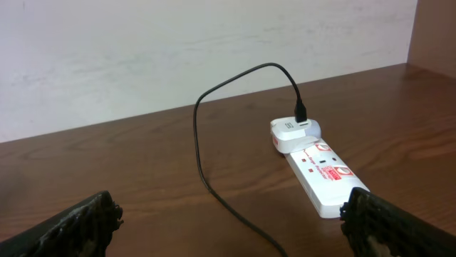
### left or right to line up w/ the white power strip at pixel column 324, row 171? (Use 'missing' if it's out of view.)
To reach the white power strip at pixel column 324, row 171, the hand has to go right.

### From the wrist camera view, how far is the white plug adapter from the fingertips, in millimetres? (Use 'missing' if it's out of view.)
Distance from the fingertips to the white plug adapter: 261 mm.

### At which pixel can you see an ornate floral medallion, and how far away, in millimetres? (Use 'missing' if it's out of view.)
missing

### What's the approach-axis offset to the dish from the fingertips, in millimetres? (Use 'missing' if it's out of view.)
missing

